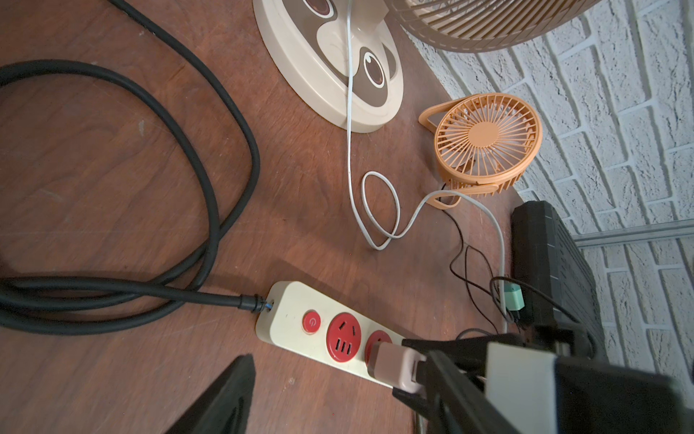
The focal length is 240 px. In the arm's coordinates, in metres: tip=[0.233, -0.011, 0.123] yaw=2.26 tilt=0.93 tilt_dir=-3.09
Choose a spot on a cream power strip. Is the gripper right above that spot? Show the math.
Cream power strip: pixel (309, 324)
Spot straight below the gripper: (246, 324)
Error right in the image ≈ 0.038 m
Error up in the image ≈ -0.001 m
Image right, in the arm's axes = (cos(yaw), sin(yaw)) = (cos(2.26), sin(2.26)) = (-0.636, 0.772)
Image up, in the arm's axes = (-sin(yaw), cos(yaw)) = (-0.772, -0.636)
Move = error right · image right + error up · image up = 0.038 · (-0.636, 0.772) + (-0.001) · (-0.772, -0.636) = (-0.023, 0.030) m
Target = tip + move = (0.233, -0.011) + (-0.023, 0.030) = (0.210, 0.019) m
Length of the move = √((-0.023)² + 0.030²) = 0.038 m
Lined up (within 0.02 m)? 0.038 ≥ 0.02, so no
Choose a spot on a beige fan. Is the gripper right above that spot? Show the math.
Beige fan: pixel (488, 133)
Spot straight below the gripper: (246, 324)
Error right in the image ≈ 0.275 m
Error up in the image ≈ 0.213 m
Image right, in the arm's axes = (cos(yaw), sin(yaw)) = (cos(2.26), sin(2.26)) = (-0.636, 0.772)
Image up, in the arm's axes = (-sin(yaw), cos(yaw)) = (-0.772, -0.636)
Move = error right · image right + error up · image up = 0.275 · (-0.636, 0.772) + 0.213 · (-0.772, -0.636) = (-0.339, 0.077) m
Target = tip + move = (0.233, -0.011) + (-0.339, 0.077) = (-0.106, 0.066) m
Length of the move = √((-0.339)² + 0.077²) = 0.348 m
Lined up (within 0.02 m)? 0.348 ≥ 0.02, so no
